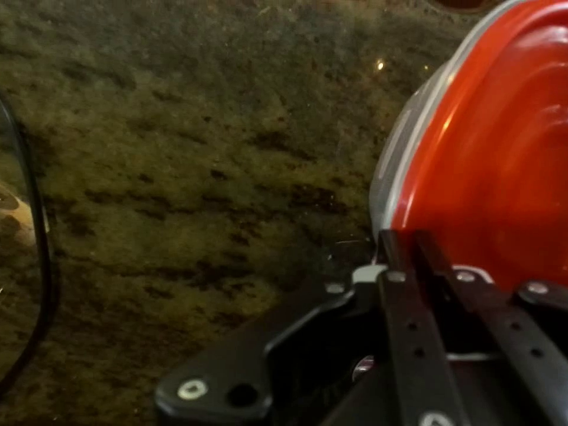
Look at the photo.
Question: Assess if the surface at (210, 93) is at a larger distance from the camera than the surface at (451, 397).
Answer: Yes

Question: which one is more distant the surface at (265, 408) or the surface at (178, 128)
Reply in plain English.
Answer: The surface at (178, 128) is the farther one.

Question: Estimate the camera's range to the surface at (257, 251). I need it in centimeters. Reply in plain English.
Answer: I'd estimate 28.8 centimeters.

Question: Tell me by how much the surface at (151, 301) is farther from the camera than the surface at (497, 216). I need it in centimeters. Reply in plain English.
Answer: That's about 12.8 centimeters.

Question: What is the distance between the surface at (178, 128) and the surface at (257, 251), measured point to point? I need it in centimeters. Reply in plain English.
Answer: 9.1 centimeters

